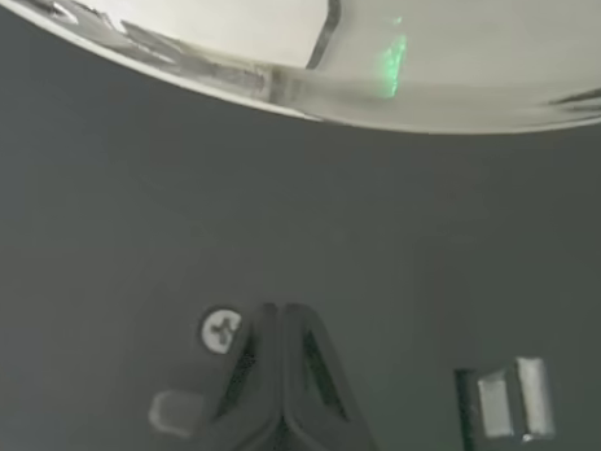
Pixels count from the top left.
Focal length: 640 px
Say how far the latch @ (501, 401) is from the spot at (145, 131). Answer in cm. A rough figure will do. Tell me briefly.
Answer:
~8 cm
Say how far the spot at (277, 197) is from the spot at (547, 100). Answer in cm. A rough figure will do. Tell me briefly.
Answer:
~8 cm
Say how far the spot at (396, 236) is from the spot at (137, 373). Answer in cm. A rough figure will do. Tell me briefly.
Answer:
~6 cm
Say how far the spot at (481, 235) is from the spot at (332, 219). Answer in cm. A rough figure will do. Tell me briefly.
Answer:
~3 cm
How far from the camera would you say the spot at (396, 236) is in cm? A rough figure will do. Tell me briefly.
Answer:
13 cm.
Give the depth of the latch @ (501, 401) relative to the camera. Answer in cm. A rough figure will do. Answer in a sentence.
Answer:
It's 11 cm away.
